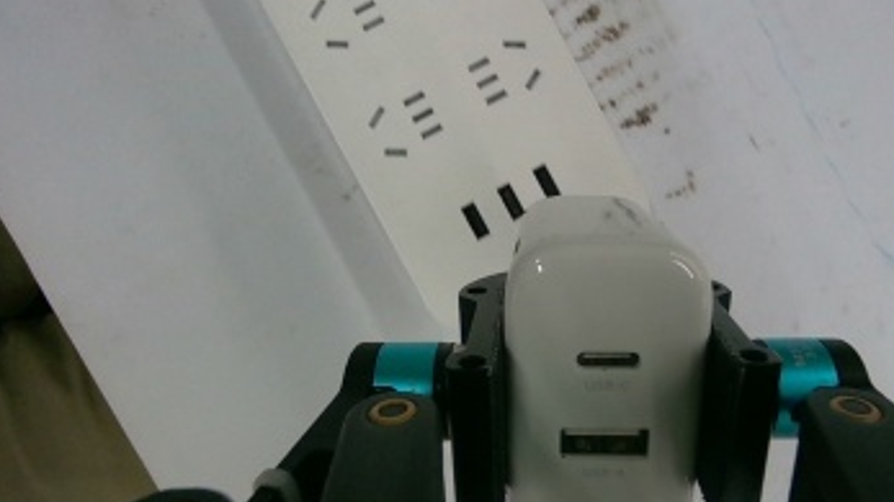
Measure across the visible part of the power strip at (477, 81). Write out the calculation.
True span ≈ 8.5 cm
Opposite edges: (343, 155), (560, 36)
Apparent span = sqrt((560 - 343)^2 + (155 - 36)^2) = 247 px
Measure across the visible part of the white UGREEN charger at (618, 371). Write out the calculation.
True span ≈ 2.9 cm
Opposite edges: (511, 371), (702, 371)
Apparent span = 702 - 511 = 191 px
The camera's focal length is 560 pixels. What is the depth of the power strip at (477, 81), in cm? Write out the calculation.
Distance = focal length * true span / apparent span = 560 * 8.5 / 247 = 19.3 cm
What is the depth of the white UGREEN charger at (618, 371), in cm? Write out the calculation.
Distance = focal length * true span / apparent span = 560 * 2.9 / 191 = 8.5 cm
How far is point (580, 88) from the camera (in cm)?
19.4
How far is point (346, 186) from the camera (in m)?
0.220
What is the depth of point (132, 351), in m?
0.218
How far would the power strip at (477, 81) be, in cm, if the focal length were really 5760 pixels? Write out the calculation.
Distance = focal length * true span / apparent span = 5760 * 8.5 / 247 = 198.2 cm
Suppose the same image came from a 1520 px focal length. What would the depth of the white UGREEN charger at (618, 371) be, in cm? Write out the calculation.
Distance = focal length * true span / apparent span = 1520 * 2.9 / 191 = 23.1 cm
